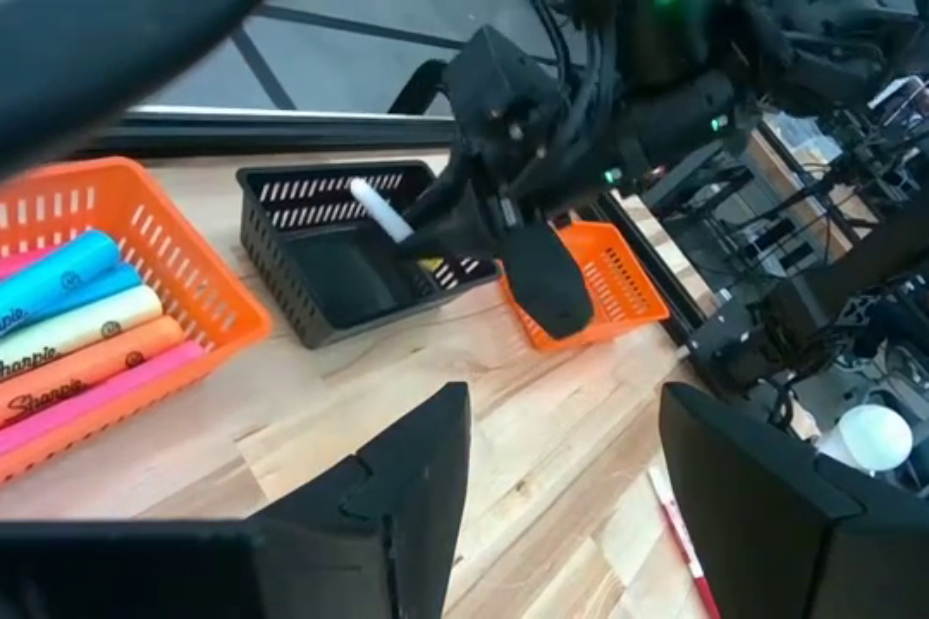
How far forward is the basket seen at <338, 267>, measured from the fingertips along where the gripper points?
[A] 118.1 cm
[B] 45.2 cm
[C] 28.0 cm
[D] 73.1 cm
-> C
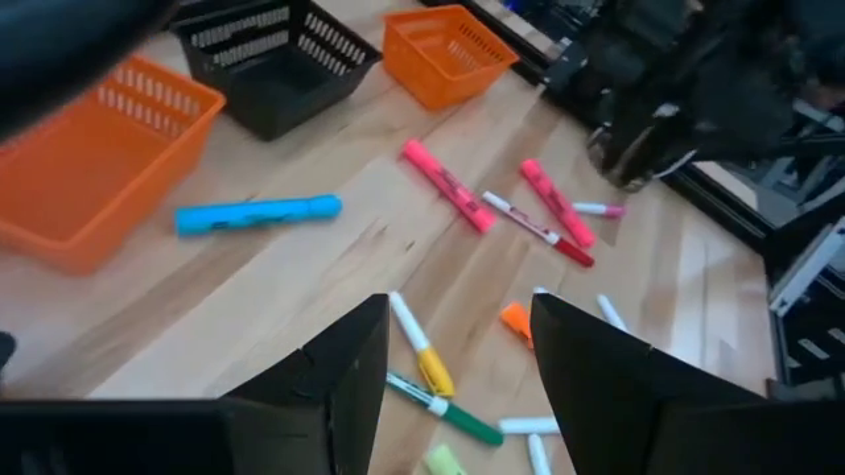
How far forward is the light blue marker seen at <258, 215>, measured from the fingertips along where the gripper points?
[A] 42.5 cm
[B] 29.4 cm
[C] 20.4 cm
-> C
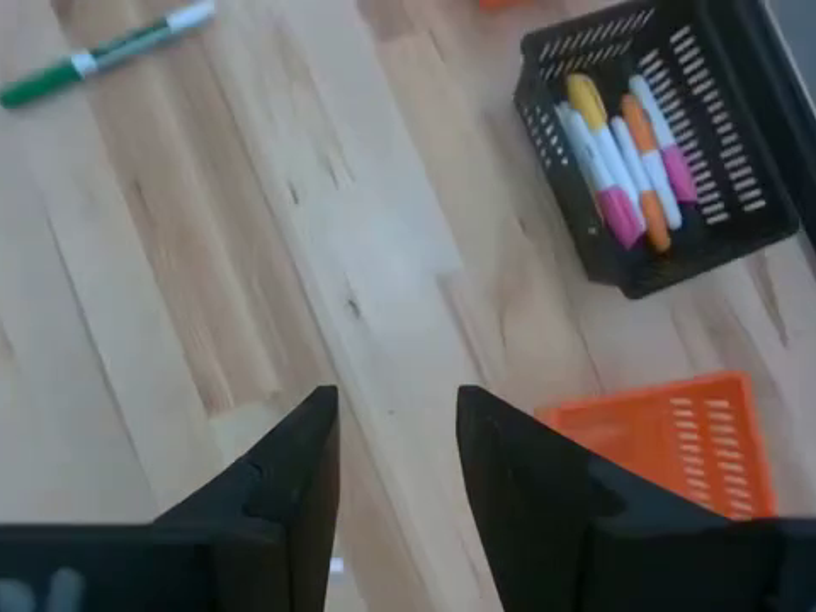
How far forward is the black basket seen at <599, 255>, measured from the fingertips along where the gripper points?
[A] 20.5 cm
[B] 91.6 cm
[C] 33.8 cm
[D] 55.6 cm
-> A
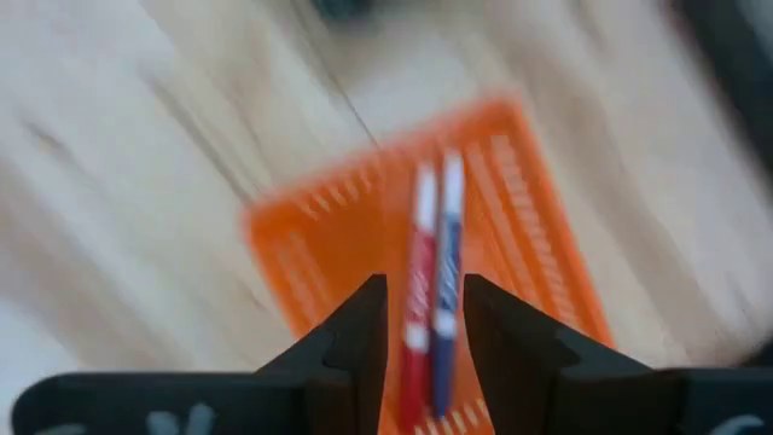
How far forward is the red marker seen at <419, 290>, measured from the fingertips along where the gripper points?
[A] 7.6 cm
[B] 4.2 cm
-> A
